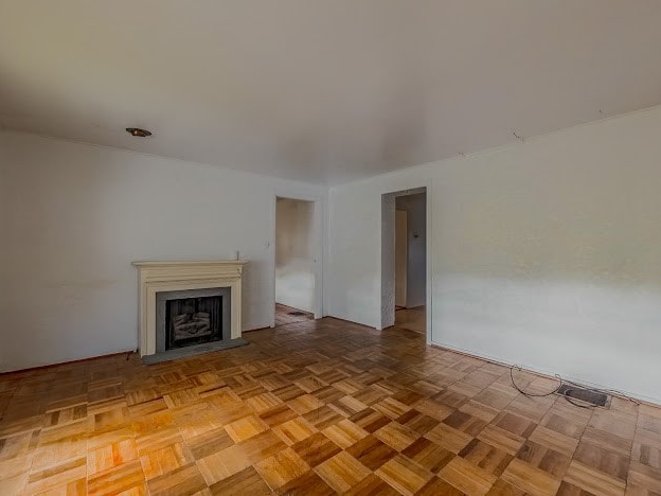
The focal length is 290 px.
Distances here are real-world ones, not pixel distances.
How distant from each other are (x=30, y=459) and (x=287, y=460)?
1.44 m

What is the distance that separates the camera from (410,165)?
151 inches

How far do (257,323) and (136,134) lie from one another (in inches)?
109

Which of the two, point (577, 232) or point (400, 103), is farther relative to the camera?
point (577, 232)

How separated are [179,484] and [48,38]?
241 cm

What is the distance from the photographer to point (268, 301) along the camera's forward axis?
440 cm

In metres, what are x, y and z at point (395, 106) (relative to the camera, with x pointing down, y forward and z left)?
(-1.08, 2.24, -0.50)

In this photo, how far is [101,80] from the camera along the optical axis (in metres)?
1.93

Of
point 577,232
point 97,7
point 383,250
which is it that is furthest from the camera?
point 383,250

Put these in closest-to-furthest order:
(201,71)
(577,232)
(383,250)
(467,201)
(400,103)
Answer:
(201,71) < (400,103) < (577,232) < (467,201) < (383,250)

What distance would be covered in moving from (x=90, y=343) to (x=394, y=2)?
398cm

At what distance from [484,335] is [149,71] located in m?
3.75

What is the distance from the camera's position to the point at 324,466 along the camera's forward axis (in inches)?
63.4

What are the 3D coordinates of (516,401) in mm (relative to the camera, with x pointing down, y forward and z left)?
(1222, 2350, -1485)

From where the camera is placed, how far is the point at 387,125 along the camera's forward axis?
101 inches

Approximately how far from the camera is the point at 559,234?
107 inches

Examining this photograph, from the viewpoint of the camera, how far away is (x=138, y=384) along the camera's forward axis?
2.59m

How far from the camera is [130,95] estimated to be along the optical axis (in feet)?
6.96

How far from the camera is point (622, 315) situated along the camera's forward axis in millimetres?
2408

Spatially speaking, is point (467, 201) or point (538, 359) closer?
point (538, 359)

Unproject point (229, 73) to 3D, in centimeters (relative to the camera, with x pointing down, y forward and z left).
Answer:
(-109, 184, 63)

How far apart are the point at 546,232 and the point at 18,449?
4.23 meters

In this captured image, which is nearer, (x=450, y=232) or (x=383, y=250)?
(x=450, y=232)
